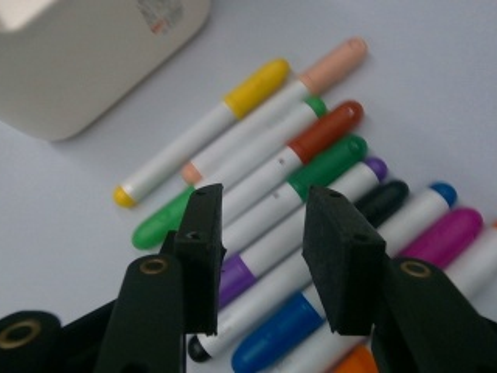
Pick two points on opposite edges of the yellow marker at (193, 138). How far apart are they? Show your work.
Physical size ≈ 13.5 cm
Edge pixels: (115, 201), (286, 64)
Size in the image = √((286 − 115)² + (201 − 64)²) = 219 px
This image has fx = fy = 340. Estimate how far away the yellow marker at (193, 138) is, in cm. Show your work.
Depth = focal length × physical size ÷ size in the image = 340 × 13.5 ÷ 219 = 21.0 cm
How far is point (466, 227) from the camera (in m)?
0.16
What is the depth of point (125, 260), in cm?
20.3
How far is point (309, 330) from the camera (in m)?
0.16
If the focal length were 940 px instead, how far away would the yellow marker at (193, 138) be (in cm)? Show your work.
Depth = focal length × physical size ÷ size in the image = 940 × 13.5 ÷ 219 = 57.9 cm
